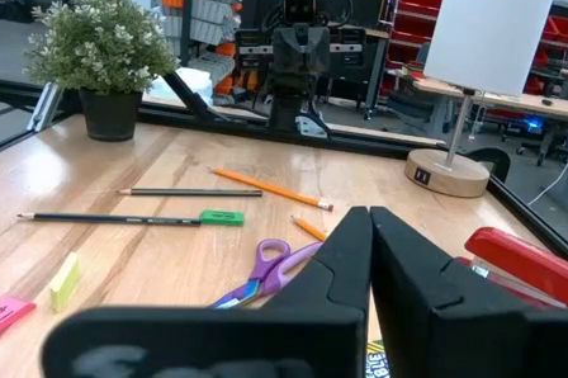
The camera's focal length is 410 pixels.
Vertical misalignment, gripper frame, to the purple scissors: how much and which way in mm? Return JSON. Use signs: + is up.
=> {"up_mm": -187}
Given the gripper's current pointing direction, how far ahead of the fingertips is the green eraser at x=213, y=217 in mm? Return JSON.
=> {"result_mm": 307}
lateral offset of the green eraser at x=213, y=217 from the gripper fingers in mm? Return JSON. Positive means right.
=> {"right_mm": -139}
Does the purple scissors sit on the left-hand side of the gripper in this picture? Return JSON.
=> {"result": true}
